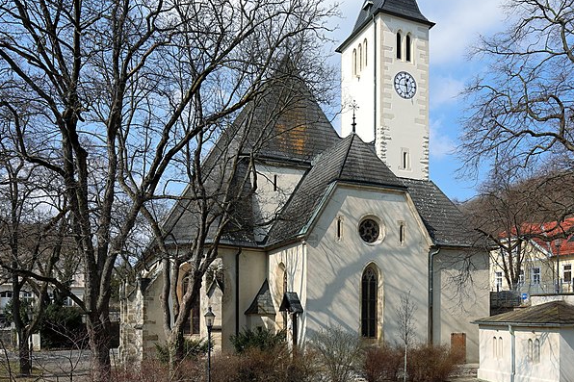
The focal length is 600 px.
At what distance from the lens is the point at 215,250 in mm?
21048

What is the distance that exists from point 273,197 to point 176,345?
10762 millimetres

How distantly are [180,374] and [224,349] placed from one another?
7494 mm

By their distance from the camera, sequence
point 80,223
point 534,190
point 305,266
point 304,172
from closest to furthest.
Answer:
1. point 80,223
2. point 534,190
3. point 305,266
4. point 304,172

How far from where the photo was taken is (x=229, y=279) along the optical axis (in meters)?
25.9

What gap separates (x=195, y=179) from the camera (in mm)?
20780

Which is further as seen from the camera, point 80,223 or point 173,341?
point 173,341

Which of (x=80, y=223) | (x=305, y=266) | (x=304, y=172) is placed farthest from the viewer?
(x=304, y=172)

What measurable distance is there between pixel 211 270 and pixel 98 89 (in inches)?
452

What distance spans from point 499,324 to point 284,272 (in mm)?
8812

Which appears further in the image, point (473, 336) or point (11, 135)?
point (473, 336)

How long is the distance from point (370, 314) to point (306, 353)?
5.00m

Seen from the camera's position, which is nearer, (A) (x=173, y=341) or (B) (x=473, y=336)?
(A) (x=173, y=341)

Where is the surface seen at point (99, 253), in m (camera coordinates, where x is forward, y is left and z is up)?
(14.85, 4.51, -1.50)

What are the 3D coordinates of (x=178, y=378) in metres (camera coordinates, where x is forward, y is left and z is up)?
(15.29, 2.68, -4.66)

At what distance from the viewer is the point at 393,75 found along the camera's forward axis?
33.0 m

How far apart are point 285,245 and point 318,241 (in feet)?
6.54

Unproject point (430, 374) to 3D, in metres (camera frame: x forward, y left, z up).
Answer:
(20.72, -4.96, -6.37)

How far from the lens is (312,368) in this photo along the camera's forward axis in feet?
65.7

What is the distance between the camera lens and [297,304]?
23.1 meters

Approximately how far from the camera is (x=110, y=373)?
13.4 m

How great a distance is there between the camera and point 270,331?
2412 centimetres

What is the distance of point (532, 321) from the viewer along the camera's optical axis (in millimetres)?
20168
